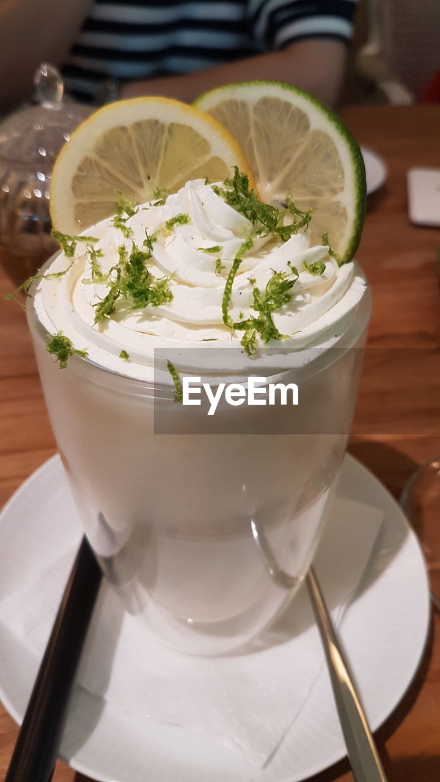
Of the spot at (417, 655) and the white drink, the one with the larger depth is the spot at (417, 655).
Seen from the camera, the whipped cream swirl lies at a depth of 8.0 inches.
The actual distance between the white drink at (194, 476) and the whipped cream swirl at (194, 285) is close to 1.9 inches.
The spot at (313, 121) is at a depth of 8.6 inches.
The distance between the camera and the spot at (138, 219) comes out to 8.5 inches.
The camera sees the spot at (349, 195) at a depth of 8.5 inches.
